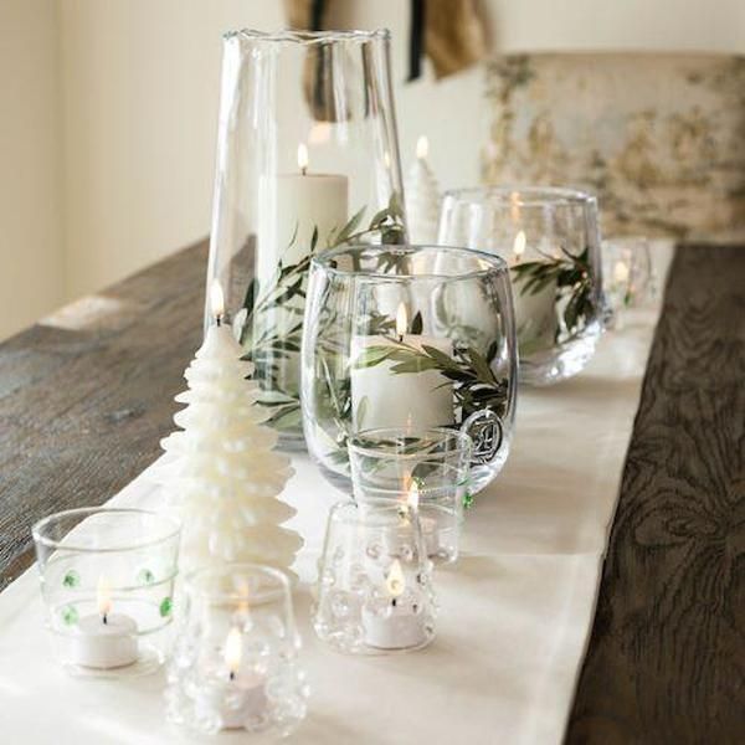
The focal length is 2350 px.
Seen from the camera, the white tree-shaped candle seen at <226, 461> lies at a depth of 1.4 metres.
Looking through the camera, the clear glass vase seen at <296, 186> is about 1.6 metres away.
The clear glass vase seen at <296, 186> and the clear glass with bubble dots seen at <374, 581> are 0.4 metres apart.
